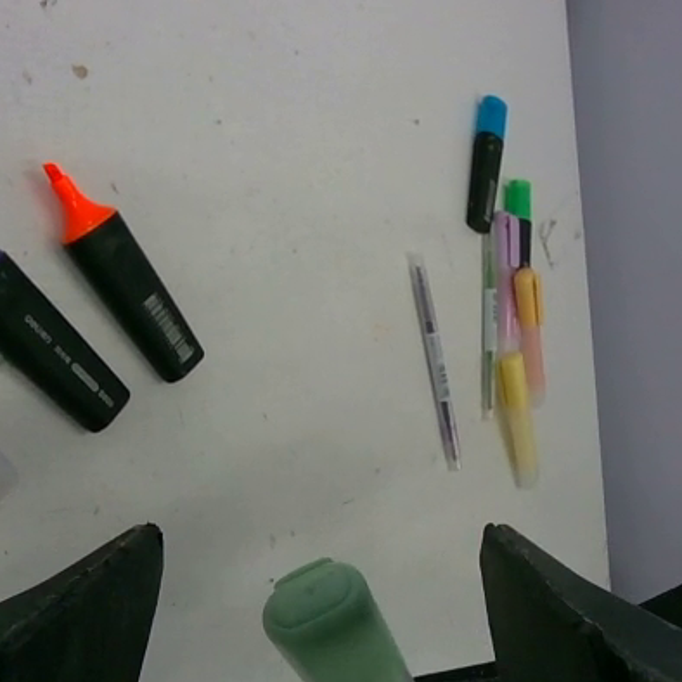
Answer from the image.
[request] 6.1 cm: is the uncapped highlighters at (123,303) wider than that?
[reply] No
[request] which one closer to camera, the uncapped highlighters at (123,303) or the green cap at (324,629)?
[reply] The green cap
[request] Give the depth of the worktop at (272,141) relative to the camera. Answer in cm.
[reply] 35.8 cm
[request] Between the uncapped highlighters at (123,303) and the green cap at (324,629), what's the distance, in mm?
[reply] 190 mm
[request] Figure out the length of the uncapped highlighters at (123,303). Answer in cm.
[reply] 9.8 cm
